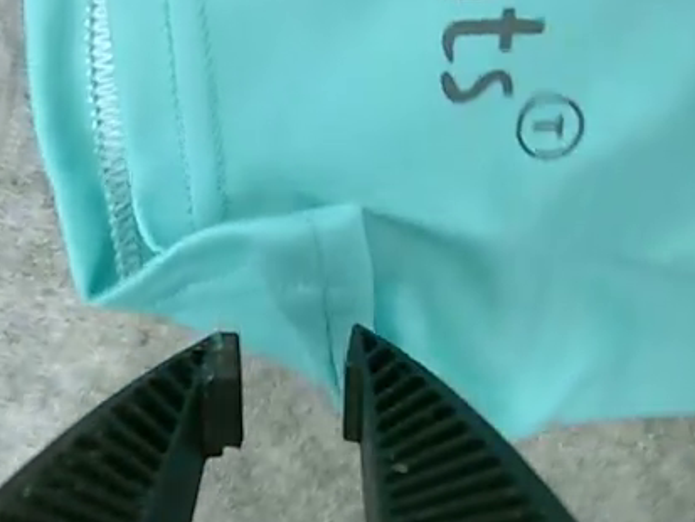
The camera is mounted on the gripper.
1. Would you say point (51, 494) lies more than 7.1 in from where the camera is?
No.
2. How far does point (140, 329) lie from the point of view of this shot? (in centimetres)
Approximately 16.5 cm.
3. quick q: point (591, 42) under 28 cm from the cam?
Yes.
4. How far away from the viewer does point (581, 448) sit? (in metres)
Approximately 0.189 m.
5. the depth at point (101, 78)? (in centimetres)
Approximately 13.4 cm.
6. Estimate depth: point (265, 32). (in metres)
Approximately 0.132 m.
